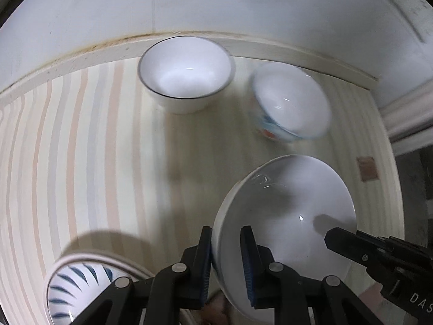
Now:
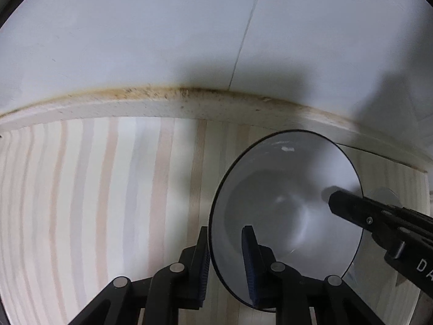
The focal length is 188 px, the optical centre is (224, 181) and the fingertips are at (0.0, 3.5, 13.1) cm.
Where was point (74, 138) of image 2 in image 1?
[56, 94]
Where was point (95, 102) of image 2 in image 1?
[73, 58]
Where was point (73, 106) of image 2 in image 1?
[58, 64]
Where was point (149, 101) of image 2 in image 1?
[107, 49]
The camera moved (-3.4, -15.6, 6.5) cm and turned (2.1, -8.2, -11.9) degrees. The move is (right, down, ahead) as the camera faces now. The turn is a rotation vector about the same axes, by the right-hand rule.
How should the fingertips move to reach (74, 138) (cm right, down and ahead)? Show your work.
Same point in image 1: (56, 94)
Lens distortion: too large to triangulate
Depth ≈ 17.5 cm
Right of the camera ≈ -18.7 cm
Down from the camera ≈ -5.4 cm
From the fingertips = (right, down, depth) - fingertips = (-18.7, -5.4, 17.5) - (0.0, 3.5, 13.1) = (-18.7, -8.9, 4.4) cm
Would the fingertips close on that exact spot? no
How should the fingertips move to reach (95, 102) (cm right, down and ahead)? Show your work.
Same point in image 1: (73, 58)
Lens distortion: too large to triangulate
Depth ≈ 16.1 cm
Right of the camera ≈ -14.6 cm
Down from the camera ≈ -8.9 cm
From the fingertips = (right, down, depth) - fingertips = (-14.6, -8.9, 16.1) - (0.0, 3.5, 13.1) = (-14.6, -12.4, 3.0) cm
Would the fingertips close on that exact spot? no
